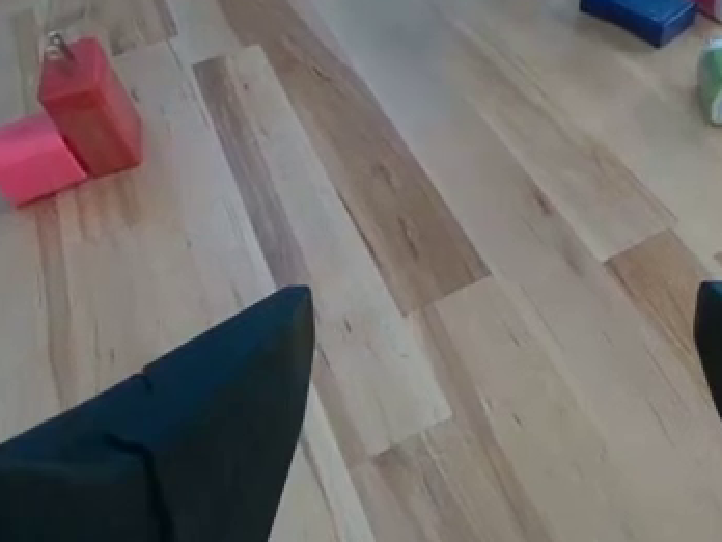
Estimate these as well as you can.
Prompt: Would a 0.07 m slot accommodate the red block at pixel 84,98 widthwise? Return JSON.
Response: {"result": true}

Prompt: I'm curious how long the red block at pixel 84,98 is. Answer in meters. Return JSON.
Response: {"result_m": 0.067}

